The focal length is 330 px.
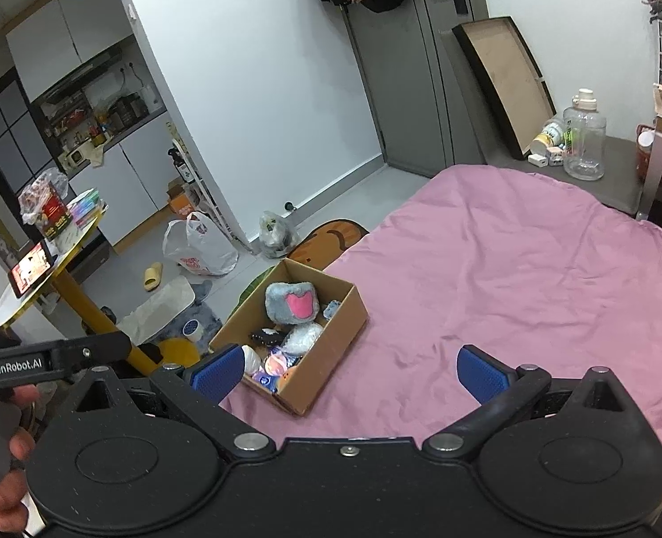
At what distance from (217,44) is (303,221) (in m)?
0.954

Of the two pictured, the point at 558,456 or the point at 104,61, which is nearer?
the point at 558,456

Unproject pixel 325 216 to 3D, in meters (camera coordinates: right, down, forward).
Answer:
(-0.030, -0.260, 1.644)

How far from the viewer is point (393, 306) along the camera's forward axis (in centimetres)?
53.5

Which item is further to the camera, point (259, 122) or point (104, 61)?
point (104, 61)

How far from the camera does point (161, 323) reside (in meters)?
1.415

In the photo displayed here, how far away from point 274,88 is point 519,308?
1318mm

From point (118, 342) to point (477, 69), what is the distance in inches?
35.97

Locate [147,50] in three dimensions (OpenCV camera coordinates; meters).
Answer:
(-0.745, -0.858, 0.956)

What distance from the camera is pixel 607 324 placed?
0.348 meters

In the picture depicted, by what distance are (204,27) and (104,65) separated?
1655 millimetres

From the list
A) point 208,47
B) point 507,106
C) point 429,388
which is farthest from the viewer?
point 208,47

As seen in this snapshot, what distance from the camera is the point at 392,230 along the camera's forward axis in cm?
66.8

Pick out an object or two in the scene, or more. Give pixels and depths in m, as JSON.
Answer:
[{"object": "box", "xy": [335, 351], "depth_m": 0.464}]

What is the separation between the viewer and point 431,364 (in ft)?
1.428

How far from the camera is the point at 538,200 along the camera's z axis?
1.861 ft

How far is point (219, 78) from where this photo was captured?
1132mm

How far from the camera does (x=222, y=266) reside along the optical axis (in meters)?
1.515
